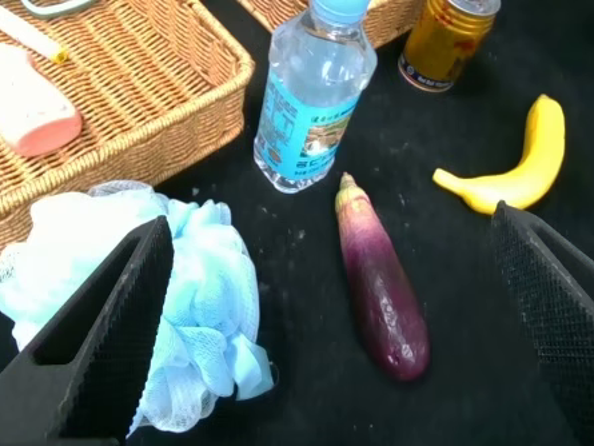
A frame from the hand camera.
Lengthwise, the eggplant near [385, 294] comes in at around 6 in.
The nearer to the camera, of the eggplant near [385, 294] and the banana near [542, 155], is the eggplant.
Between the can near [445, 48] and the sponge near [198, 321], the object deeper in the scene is the can.
